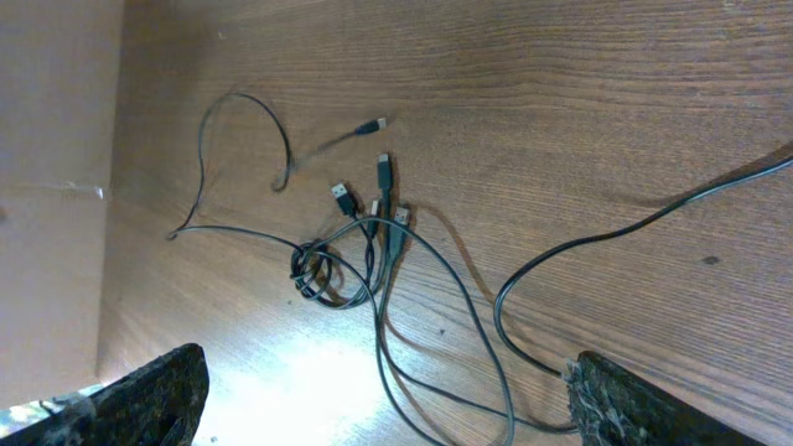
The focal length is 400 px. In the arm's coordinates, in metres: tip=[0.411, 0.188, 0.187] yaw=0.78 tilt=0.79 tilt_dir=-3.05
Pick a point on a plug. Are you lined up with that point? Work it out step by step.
Plug: at (345, 200)
Spot straight below the gripper: (585, 290)
Offset right in the image ≈ -0.201 m
Offset up in the image ≈ 0.065 m
Image right, in the arm's axes = (cos(yaw), sin(yaw)) = (cos(0.78), sin(0.78)) = (0.711, 0.703)
Image up, in the arm's axes = (-sin(yaw), cos(yaw)) = (-0.703, 0.711)
Move = offset right × image right + offset up × image up = -0.201 × (0.711, 0.703) + 0.065 × (-0.703, 0.711) = (-0.189, -0.095) m
Target = tip + move = (0.411, 0.188) + (-0.189, -0.095) = (0.222, 0.093) m
Distance to move = √((-0.189)² + (-0.095)²) = 0.212 m
Lined up (within 0.02 m)? 0.212 ≥ 0.02, so no
